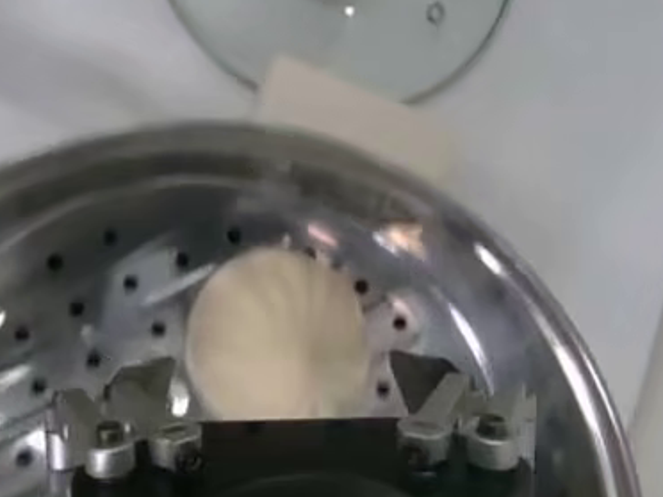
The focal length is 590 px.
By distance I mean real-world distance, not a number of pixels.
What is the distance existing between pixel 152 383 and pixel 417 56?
13.83 inches

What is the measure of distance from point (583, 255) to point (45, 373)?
38.8 centimetres

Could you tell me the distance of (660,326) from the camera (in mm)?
476

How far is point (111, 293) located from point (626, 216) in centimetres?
39.6

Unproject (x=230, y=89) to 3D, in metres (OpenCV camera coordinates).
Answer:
(-0.073, -0.114, 0.416)

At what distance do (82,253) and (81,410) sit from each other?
122 millimetres

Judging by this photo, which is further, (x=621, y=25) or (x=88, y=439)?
(x=621, y=25)

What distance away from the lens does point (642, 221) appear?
0.483 meters

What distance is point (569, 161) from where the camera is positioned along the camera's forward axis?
1.555 feet

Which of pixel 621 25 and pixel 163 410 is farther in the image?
pixel 621 25

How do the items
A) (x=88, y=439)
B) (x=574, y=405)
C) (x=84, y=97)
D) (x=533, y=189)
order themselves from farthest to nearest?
1. (x=533, y=189)
2. (x=84, y=97)
3. (x=574, y=405)
4. (x=88, y=439)

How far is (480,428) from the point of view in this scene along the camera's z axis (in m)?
0.161

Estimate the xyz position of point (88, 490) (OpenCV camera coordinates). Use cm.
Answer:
(-5.8, 5.7, 13.4)

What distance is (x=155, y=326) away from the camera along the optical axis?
271 millimetres

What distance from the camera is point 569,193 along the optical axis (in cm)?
47.1

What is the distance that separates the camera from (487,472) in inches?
6.03

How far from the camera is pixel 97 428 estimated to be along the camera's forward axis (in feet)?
0.491
